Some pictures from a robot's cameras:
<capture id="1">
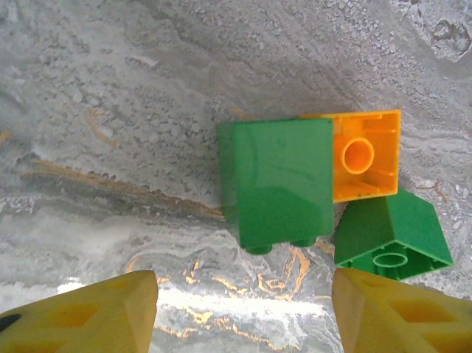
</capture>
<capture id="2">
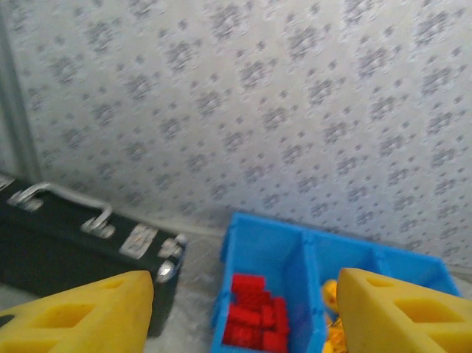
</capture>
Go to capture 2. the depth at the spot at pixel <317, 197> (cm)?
Maybe 63.0 cm.
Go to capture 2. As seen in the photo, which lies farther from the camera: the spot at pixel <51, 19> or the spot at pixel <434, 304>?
My answer is the spot at pixel <51, 19>.
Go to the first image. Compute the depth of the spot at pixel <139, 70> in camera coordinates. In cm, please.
That's 10.3 cm.
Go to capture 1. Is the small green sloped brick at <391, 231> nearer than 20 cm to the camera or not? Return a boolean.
True
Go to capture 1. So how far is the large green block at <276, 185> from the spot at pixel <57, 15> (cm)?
About 9.0 cm.
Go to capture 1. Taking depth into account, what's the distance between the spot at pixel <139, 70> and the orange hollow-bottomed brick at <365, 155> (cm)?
About 8.8 cm, straight-line.
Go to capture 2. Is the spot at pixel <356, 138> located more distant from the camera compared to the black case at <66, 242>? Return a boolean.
True
